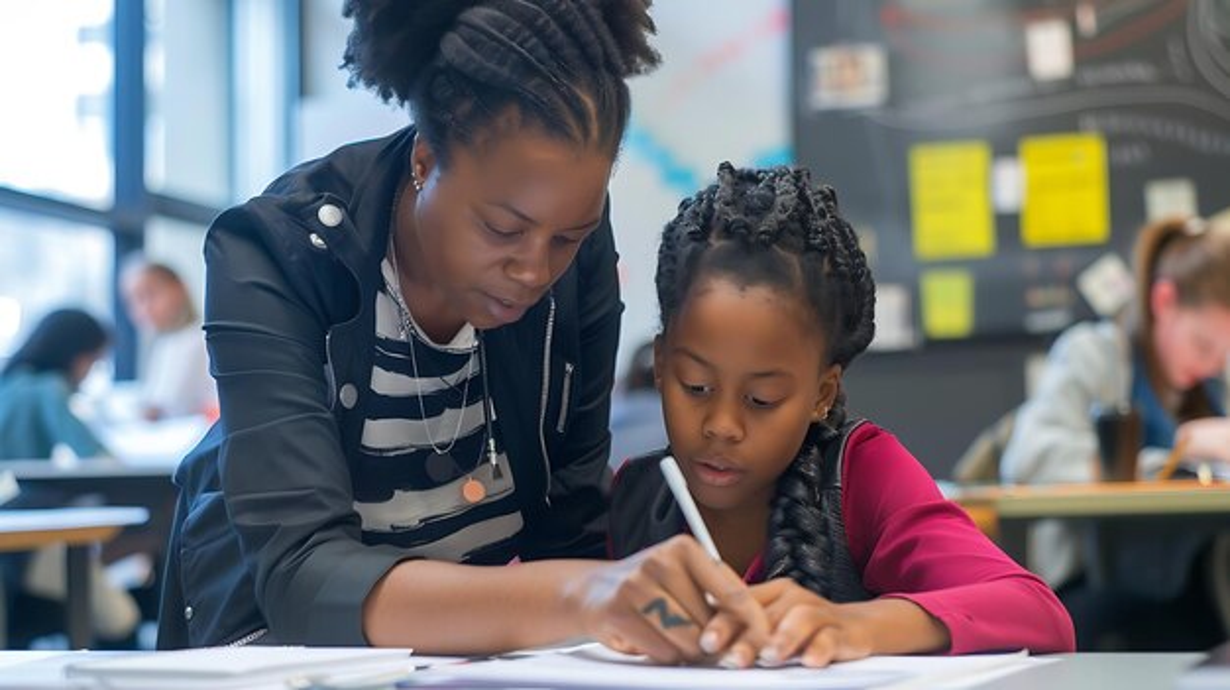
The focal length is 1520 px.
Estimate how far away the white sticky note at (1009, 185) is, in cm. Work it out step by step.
Edges: (1007, 155), (1007, 215)
True span ≈ 18.3 cm
Apparent span = 215 - 155 = 60 px
Depth = focal length · true span / apparent span = 1520 · 18.3 / 60 = 463.6 cm
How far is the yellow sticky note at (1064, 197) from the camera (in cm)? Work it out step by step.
Edges: (1066, 132), (1065, 246)
True span ≈ 34.6 cm
Apparent span = √((1066 - 1065)² + (246 - 132)²) = 114 px
Depth = focal length · true span / apparent span = 1520 · 34.6 / 114 = 461.3 cm
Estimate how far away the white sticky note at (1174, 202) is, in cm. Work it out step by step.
Edges: (1144, 199), (1197, 199)
True span ≈ 15.9 cm
Apparent span = 1197 - 1144 = 53 px
Depth = focal length · true span / apparent span = 1520 · 15.9 / 53 = 456.0 cm
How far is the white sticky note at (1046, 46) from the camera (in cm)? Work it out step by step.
Edges: (1049, 18), (1049, 81)
True span ≈ 19.1 cm
Apparent span = 81 - 18 = 63 px
Depth = focal length · true span / apparent span = 1520 · 19.1 / 63 = 460.8 cm
